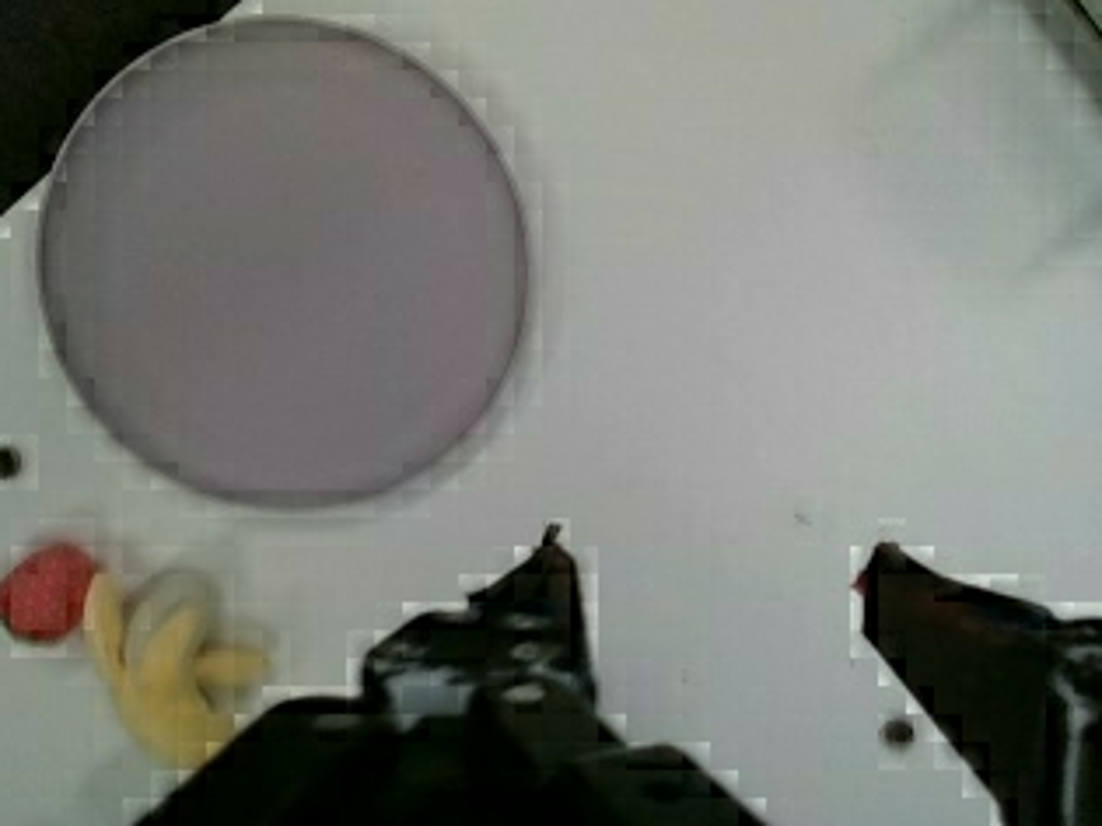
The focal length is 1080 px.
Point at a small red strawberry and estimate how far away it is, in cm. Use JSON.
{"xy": [36, 593], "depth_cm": 54.5}
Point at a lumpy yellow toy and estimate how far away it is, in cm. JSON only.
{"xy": [169, 659], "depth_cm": 53.4}
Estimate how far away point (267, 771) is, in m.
0.096
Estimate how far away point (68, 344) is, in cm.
53.3
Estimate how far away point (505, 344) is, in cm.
55.1
